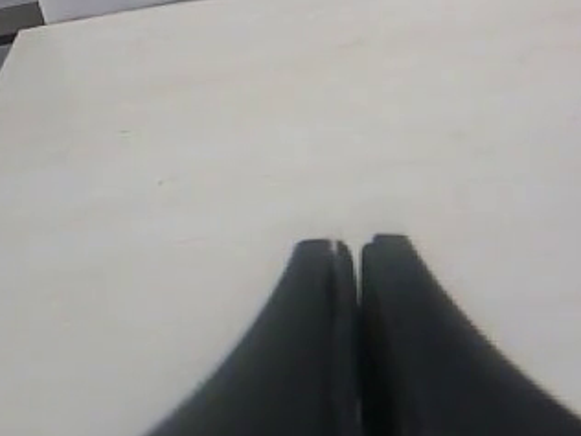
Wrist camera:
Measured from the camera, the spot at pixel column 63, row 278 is 17.8 in away.
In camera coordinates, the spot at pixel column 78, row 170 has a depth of 20.8 in.
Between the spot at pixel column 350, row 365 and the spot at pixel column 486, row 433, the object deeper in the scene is the spot at pixel column 350, row 365.
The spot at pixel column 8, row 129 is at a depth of 22.9 in.
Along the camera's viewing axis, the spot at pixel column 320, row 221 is 17.5 in out.
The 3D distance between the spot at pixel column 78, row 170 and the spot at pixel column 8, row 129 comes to 3.3 in.
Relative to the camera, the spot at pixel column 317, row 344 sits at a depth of 3.4 in.
